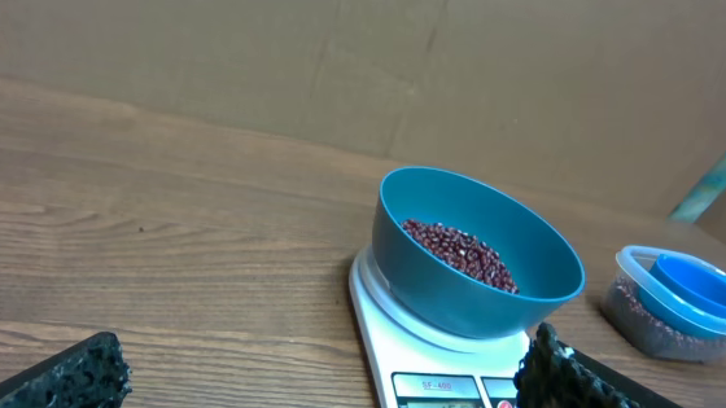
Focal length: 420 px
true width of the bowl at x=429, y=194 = 137 millimeters.
